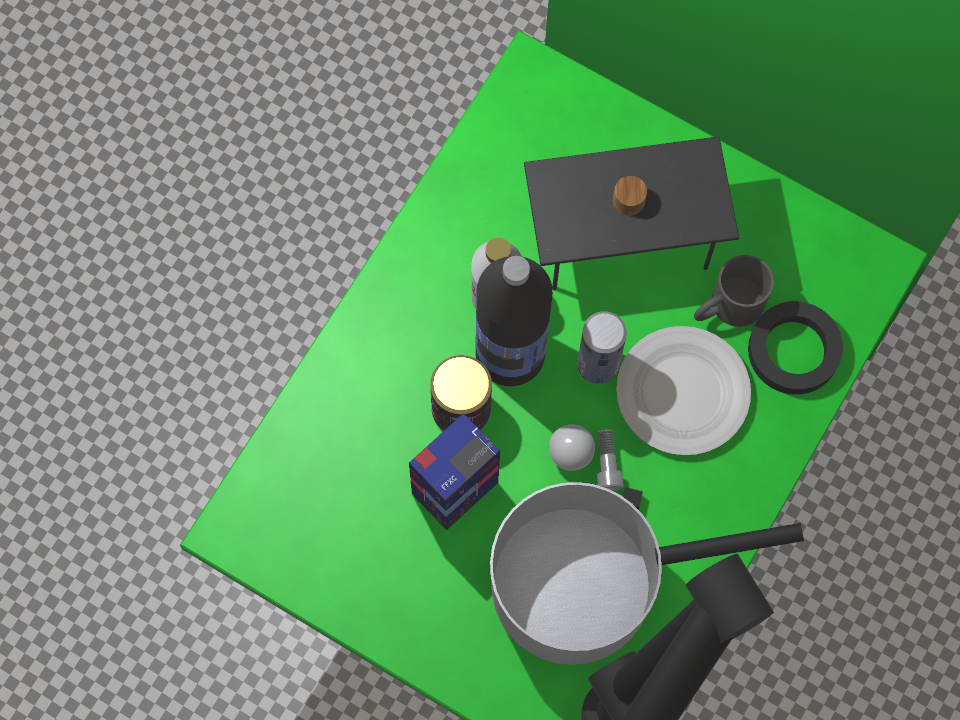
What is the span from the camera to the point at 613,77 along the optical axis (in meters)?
2.997

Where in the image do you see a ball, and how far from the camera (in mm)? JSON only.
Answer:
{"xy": [571, 447], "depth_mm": 2547}

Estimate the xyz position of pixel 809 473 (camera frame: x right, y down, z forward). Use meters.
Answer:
(0.524, 0.181, 3.337)

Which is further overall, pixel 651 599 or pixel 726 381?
pixel 726 381

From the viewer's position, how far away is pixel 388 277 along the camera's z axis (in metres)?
2.671

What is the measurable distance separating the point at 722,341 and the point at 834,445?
781mm

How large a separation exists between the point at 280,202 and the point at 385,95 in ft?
0.848

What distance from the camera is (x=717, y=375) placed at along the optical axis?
8.627ft

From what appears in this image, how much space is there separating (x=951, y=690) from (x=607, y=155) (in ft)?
3.790

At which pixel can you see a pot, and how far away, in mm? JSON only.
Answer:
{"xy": [589, 569], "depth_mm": 2555}

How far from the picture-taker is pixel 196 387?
3373 mm

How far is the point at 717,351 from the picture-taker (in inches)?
103.61

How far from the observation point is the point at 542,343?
2523 mm

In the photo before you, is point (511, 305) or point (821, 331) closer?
point (511, 305)

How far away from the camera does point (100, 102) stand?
11.556 ft

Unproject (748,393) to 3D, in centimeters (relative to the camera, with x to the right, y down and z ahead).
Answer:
(33.4, 4.2, 261.2)

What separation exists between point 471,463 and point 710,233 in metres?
0.414

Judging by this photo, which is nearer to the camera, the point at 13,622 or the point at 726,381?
the point at 726,381

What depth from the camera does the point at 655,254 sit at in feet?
8.802
